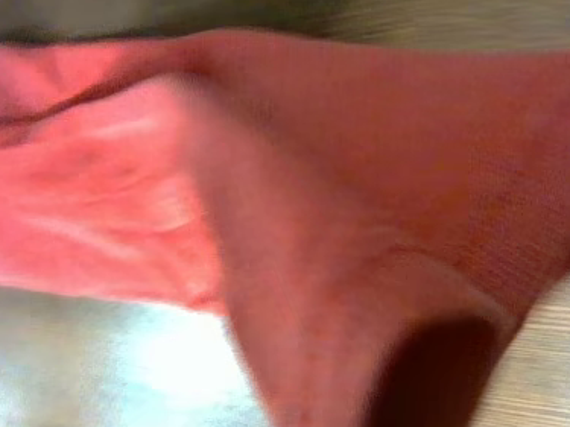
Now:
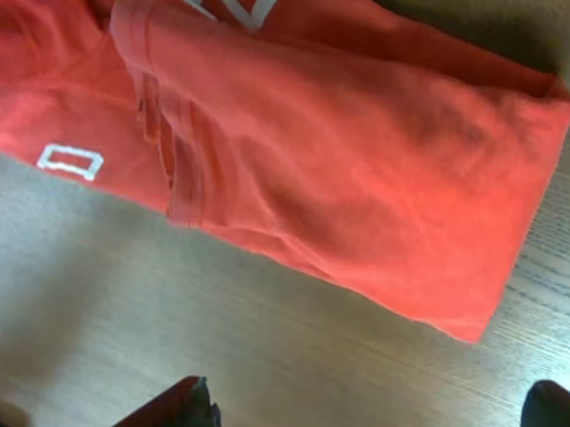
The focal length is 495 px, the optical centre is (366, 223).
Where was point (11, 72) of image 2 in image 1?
out of view
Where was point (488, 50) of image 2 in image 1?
[105, 39]
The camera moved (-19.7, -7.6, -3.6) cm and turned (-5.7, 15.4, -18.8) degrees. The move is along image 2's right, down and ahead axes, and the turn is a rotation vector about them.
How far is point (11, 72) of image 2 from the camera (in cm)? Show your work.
In image 1: out of view, so can't triangulate
Depth ~ 25.8 cm
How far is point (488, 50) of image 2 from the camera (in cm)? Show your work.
In image 1: (105, 39)
Lens distortion: small
Without the rotation = (105, 39) rotated by (5.7, -15.4, 18.8) degrees = (-9, -183)
Parallax in x = -9 - 488 = -497 px
Pixels from centre = -9 - 366 = -375 px
Depth = (focal length * move right - pixels from centre * move ahead) / parallax = (495 * (-19.7) - (-375) * (-3.6)) / (-497) = (-9751.5 - 1350) / (-497) = -11101.5 / (-497) = 22.3 cm
